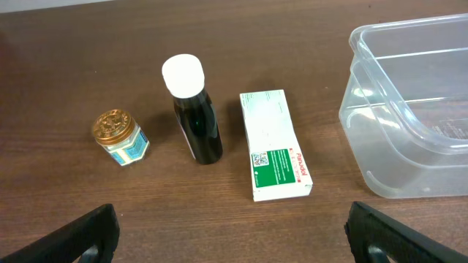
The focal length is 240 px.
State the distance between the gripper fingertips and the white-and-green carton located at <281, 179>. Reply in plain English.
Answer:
Around 0.115 metres to the white-and-green carton located at <281, 179>.
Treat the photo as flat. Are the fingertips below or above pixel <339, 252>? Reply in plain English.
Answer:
The fingertips appear above pixel <339, 252> in the photo.
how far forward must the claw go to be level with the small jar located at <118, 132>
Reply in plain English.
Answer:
Around 0.131 metres forward.
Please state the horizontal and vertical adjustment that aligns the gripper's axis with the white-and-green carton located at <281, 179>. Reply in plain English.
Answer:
To line the gripper up with the white-and-green carton located at <281, 179> in its own frame, it should move 0.041 metres to the right and 0.053 metres down.
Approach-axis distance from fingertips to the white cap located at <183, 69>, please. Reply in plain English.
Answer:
0.107 metres more.
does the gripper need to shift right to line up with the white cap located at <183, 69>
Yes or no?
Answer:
no
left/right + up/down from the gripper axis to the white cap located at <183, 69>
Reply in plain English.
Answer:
To line the gripper up with the white cap located at <183, 69> in its own frame, it should move 0.038 metres to the left and 0.036 metres up.
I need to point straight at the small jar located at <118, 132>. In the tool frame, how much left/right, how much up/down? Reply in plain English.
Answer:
The in-plane displacement from the gripper axis to the small jar located at <118, 132> amounts to 0.111 metres to the left and 0.027 metres down.
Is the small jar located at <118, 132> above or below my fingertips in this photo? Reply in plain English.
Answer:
In the photo, the small jar located at <118, 132> is above the fingertips.
